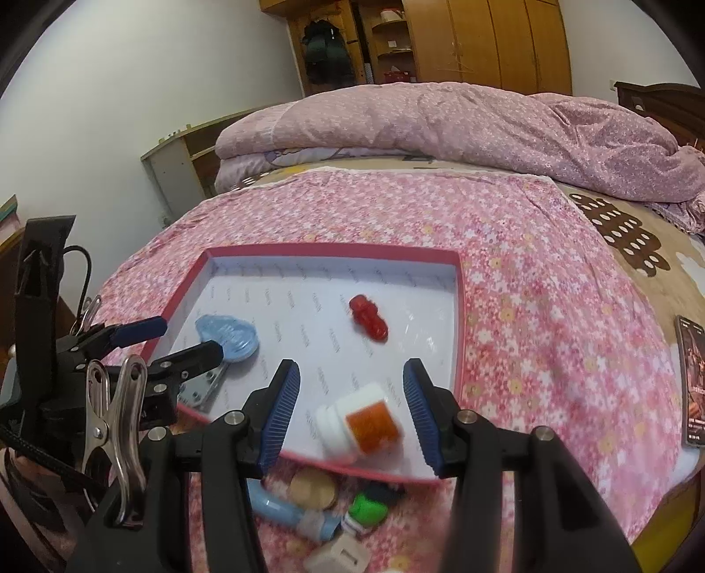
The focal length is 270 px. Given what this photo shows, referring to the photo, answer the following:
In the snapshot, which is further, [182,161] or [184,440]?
[182,161]

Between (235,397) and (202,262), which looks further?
(202,262)

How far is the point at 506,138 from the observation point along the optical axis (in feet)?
1.545

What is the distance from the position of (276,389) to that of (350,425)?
0.198 ft

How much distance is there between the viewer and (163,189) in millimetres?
1278

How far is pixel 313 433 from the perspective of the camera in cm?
17.3

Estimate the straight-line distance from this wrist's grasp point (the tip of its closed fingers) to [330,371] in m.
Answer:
0.076

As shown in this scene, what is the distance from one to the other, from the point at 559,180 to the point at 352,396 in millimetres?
607

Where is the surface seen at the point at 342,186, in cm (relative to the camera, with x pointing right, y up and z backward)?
(-1.8, 19.6, -45.4)

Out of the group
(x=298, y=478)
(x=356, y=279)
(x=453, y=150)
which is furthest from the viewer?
(x=453, y=150)

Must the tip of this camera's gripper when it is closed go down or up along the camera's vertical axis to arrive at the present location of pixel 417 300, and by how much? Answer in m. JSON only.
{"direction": "up", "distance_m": 0.033}

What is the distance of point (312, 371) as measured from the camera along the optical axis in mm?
203

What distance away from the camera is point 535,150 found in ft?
1.437

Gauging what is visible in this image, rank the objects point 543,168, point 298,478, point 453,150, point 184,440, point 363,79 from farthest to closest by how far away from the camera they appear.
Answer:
1. point 363,79
2. point 453,150
3. point 543,168
4. point 298,478
5. point 184,440

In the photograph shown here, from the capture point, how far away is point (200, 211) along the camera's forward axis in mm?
501

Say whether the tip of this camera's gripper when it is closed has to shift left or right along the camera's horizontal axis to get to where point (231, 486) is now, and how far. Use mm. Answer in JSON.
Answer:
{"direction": "left", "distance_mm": 30}

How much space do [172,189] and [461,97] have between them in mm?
1549

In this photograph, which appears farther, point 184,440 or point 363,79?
point 363,79

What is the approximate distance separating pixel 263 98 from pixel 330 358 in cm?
282.0

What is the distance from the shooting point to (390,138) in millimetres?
594

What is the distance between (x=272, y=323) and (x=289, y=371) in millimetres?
138

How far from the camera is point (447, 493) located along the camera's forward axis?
130 mm

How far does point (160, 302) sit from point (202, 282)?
0.087 meters

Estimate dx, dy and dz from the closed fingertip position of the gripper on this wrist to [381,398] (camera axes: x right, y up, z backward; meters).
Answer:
(0.015, -0.019, -0.012)

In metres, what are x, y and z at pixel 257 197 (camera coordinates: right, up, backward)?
(-0.197, 0.204, -0.510)

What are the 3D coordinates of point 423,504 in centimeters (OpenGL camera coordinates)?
(4.5, -13.1, -13.0)

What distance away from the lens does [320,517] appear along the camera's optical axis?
0.122m
